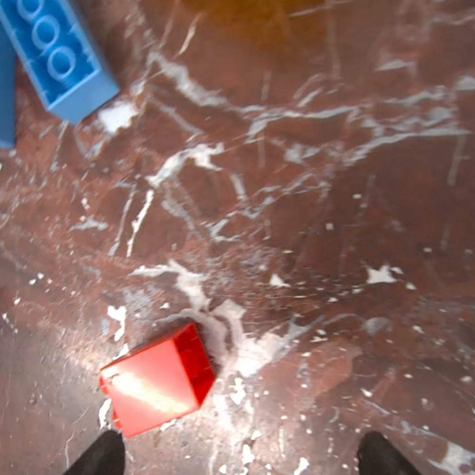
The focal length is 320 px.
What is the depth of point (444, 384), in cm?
15.2
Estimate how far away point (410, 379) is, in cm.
15.4
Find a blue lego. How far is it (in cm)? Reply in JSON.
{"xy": [66, 65], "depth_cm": 15.8}
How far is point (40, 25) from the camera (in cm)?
15.3
